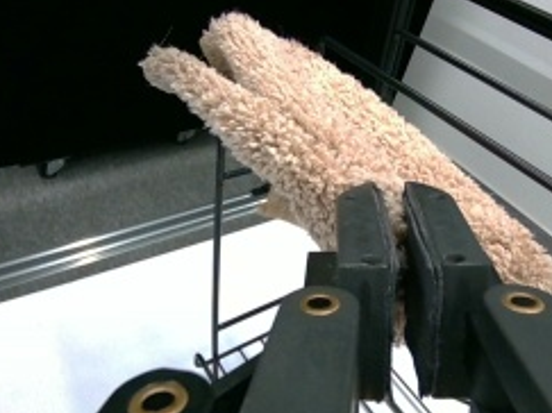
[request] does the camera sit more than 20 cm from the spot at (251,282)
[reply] yes
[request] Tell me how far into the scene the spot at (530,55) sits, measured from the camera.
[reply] 126.1 cm
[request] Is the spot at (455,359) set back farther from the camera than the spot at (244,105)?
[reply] no
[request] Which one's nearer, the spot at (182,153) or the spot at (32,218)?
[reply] the spot at (32,218)
